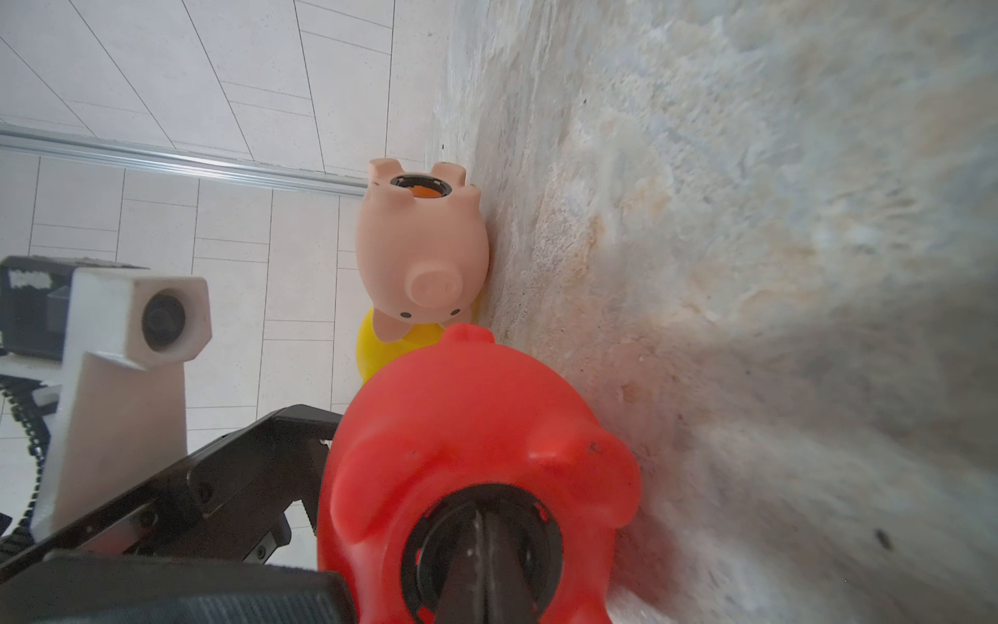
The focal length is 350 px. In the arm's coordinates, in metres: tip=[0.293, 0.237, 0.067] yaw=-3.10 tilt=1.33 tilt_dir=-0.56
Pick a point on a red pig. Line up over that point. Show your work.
Red pig: at (465, 414)
Spot straight below the gripper: (658, 509)
Gap right in the image ≈ 0.009 m (as if seen from straight overhead; perspective puts the point's pixel left of the landing spot)
Gap up in the image ≈ 0.030 m
Image right, in the arm's axes = (cos(yaw), sin(yaw)) = (cos(-3.10), sin(-3.10)) = (-0.999, -0.042)
Image up, in the arm's axes = (-sin(yaw), cos(yaw)) = (0.042, -0.999)
Move = gap right · image right + gap up · image up = 0.009 · (-0.999, -0.042) + 0.030 · (0.042, -0.999) = (-0.008, -0.030) m
Target = tip + move = (0.293, 0.237) + (-0.008, -0.030) = (0.285, 0.207) m
Length of the move = √((-0.008)² + (-0.030)²) = 0.031 m
Lined up before moving (within 0.02 m)? 0.031 ≥ 0.02, so no
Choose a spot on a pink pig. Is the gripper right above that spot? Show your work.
Pink pig: at (421, 226)
Spot straight below the gripper: (658, 509)
Gap right in the image ≈ -0.130 m
Gap up in the image ≈ 0.130 m
Image right, in the arm's axes = (cos(yaw), sin(yaw)) = (cos(-3.10), sin(-3.10)) = (-0.999, -0.042)
Image up, in the arm's axes = (-sin(yaw), cos(yaw)) = (0.042, -0.999)
Move = gap right · image right + gap up · image up = -0.130 · (-0.999, -0.042) + 0.130 · (0.042, -0.999) = (0.135, -0.124) m
Target = tip + move = (0.293, 0.237) + (0.135, -0.124) = (0.428, 0.113) m
Length of the move = √(0.135² + (-0.124)²) = 0.183 m
Lined up (within 0.02 m)? 0.183 ≥ 0.02, so no
